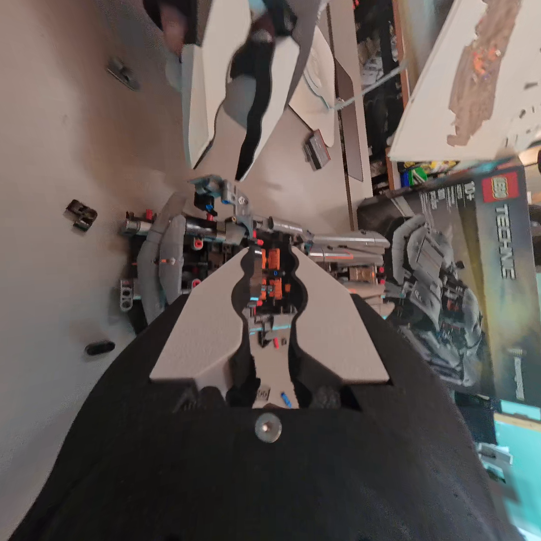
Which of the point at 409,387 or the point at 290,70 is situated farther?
the point at 290,70

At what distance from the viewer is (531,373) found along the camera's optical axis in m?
0.352

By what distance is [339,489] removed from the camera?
4.1cm

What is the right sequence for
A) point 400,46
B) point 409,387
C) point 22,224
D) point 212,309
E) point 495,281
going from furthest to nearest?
point 400,46 > point 495,281 > point 22,224 > point 212,309 > point 409,387

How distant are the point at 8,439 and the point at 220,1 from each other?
262 mm

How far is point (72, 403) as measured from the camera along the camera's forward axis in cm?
14.5

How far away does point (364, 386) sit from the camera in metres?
0.062

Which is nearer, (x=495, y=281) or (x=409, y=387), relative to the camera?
(x=409, y=387)

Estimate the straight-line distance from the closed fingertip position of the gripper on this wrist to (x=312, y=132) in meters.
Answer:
0.346

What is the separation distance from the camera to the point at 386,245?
290 millimetres

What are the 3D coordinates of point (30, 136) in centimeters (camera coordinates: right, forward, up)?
(-14.9, 14.1, 8.3)

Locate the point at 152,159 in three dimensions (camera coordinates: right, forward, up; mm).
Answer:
(-101, 195, 95)

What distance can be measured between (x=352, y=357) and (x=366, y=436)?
23mm

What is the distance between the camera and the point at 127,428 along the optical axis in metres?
0.052

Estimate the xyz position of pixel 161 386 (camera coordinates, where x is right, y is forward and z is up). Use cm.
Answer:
(-2.9, 6.1, -3.1)

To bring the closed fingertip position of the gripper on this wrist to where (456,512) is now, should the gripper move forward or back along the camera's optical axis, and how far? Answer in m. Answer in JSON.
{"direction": "back", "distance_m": 0.114}

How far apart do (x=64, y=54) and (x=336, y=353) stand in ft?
0.826

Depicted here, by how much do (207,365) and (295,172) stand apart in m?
0.345

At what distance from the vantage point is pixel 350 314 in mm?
84

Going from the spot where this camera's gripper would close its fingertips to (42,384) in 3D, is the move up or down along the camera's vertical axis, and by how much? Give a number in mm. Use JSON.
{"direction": "down", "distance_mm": 84}

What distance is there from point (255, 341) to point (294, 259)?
175 mm

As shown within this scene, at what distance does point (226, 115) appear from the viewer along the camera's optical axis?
0.259 meters

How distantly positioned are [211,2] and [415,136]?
1.058ft

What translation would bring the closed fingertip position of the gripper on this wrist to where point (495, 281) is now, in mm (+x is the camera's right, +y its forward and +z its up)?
(370, 222, -32)

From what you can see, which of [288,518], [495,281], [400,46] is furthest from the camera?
[400,46]

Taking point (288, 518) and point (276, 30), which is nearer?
point (288, 518)

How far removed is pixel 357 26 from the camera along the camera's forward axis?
1934mm
